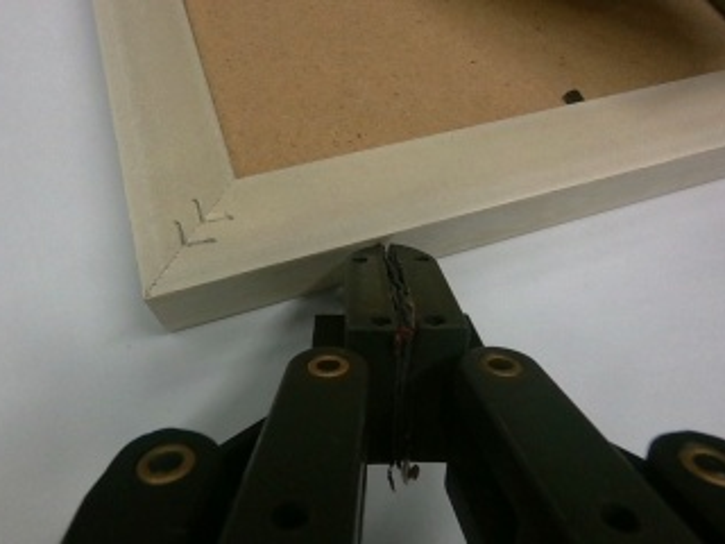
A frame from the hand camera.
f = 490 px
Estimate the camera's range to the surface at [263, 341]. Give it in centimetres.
About 14.6cm.
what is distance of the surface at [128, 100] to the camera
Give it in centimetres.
About 15.5cm.
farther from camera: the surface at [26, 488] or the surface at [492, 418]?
The surface at [26, 488].
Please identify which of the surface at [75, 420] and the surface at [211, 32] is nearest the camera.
The surface at [75, 420].
